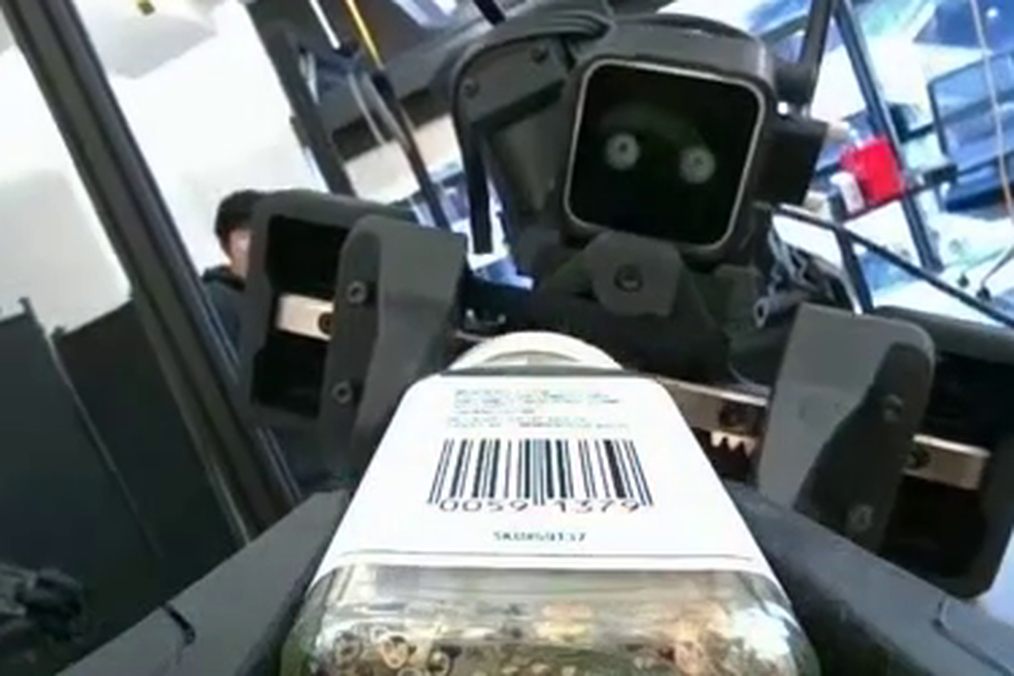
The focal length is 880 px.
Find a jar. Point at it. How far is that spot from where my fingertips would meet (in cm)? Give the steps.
Where the fingertips would meet: pixel (542, 538), depth ≈ 10.9 cm
Jar: pixel (550, 666), depth ≈ 6.4 cm
Forward = object depth − fingertip depth = 6.4 − 10.9 = -4.5 cm
Right of the fingertips ≈ -0.4 cm
Down from the fingertips ≈ 0.2 cm
Total distance = √(forward² + right² + down²) = √((-4.5)² + (-0.4)² + 0.2²) = 4.5 cm
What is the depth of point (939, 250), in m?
4.125
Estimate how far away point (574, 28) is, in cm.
24.7
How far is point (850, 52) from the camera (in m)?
4.316
